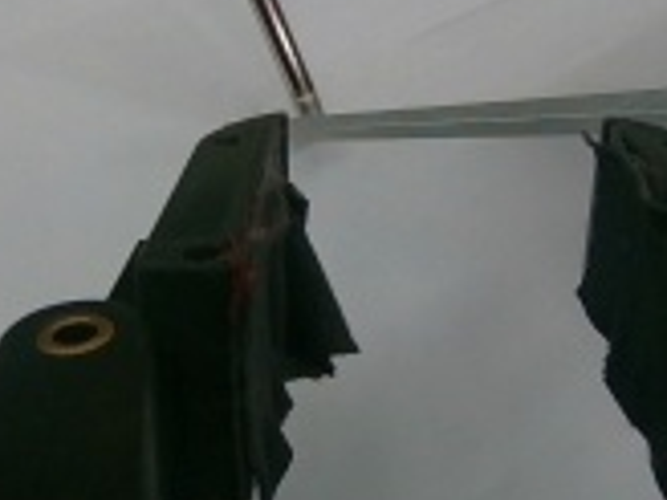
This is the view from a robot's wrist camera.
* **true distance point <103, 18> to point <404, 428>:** 0.14 m
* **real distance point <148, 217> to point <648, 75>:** 0.13 m
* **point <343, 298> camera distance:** 0.17 m
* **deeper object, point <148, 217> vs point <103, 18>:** point <103, 18>
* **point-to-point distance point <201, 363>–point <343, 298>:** 0.10 m
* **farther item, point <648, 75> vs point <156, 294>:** point <648, 75>
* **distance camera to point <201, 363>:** 0.08 m
